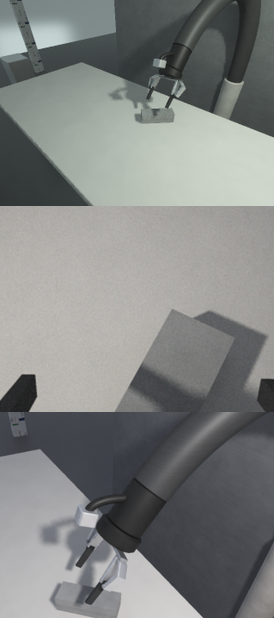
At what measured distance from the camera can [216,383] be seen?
18.3 centimetres

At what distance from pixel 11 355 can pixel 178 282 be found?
0.15 m

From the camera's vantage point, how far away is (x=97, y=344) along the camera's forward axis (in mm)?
207

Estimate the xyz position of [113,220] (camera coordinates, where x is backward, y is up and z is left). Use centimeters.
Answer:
(-24.8, 8.1, 2.1)

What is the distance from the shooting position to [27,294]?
0.23m

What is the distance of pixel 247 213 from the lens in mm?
227

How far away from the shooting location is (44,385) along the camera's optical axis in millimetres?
202

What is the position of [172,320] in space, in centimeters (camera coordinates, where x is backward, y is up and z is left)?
(-16.6, -0.7, -2.2)

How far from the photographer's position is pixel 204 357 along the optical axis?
0.510ft

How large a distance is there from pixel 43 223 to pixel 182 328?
0.18m

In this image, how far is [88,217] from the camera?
0.25 m

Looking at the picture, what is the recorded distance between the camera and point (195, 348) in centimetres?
15.8

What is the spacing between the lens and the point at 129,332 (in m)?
0.21

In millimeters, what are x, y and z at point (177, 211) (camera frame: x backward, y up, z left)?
(-239, 85, -35)
